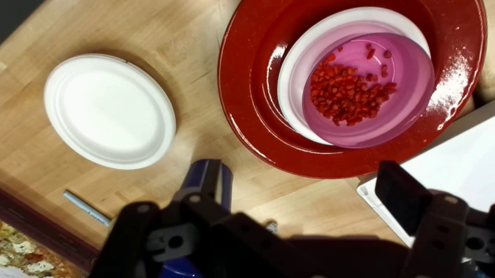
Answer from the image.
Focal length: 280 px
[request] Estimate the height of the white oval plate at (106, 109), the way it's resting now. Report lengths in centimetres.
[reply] 2.0cm
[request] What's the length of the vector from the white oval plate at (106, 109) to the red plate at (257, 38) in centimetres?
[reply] 20.2cm
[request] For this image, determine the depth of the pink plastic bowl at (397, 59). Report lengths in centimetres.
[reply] 28.6cm
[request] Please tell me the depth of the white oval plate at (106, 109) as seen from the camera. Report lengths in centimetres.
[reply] 34.4cm
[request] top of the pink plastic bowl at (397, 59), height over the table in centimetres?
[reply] 4.5cm
